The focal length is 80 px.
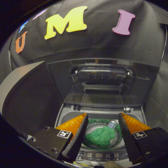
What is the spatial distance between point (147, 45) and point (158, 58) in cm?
15.3

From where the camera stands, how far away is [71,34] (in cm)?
43.4

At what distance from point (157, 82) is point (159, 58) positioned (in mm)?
237

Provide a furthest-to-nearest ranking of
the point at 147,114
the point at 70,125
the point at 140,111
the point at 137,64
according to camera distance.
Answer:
the point at 147,114 → the point at 140,111 → the point at 137,64 → the point at 70,125

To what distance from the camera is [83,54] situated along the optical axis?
1.861ft

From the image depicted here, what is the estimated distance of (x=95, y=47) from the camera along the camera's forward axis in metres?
0.510

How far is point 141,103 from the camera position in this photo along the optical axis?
0.232 metres

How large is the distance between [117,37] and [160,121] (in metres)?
0.867

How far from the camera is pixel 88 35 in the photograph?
43.8cm

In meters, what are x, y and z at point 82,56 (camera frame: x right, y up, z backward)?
(-0.020, 0.254, -0.580)

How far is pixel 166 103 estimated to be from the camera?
10.57 inches

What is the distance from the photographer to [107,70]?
18.7 cm

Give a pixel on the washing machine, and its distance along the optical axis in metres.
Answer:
(60, 117), 0.297 metres

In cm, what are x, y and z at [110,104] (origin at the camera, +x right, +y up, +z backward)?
(10.1, -9.2, -27.6)

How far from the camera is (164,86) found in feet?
0.985

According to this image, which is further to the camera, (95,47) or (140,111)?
(95,47)

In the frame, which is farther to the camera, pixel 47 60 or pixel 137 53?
pixel 47 60

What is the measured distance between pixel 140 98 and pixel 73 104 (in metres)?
0.288
